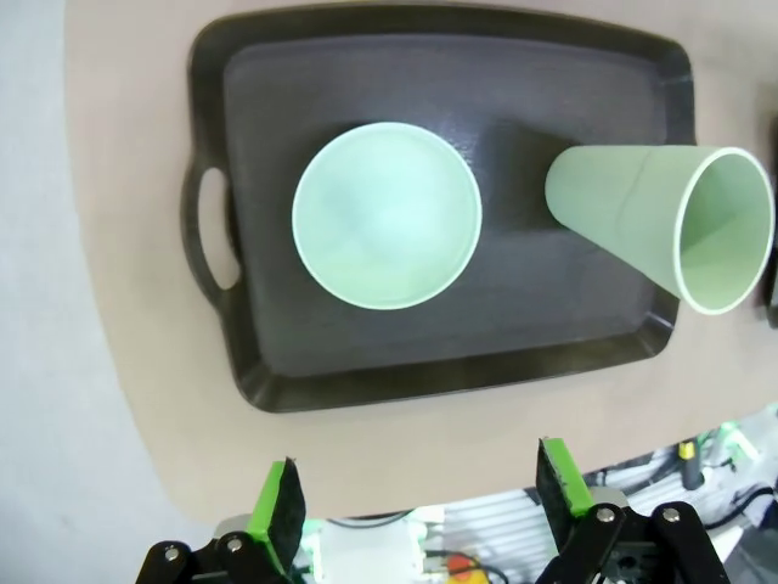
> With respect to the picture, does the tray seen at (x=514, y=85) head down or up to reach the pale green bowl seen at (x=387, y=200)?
down
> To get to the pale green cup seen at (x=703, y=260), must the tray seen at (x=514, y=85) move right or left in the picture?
right
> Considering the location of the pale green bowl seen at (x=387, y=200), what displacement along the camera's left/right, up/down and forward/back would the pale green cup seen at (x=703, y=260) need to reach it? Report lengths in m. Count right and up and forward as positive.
(-0.209, 0.044, 0.065)
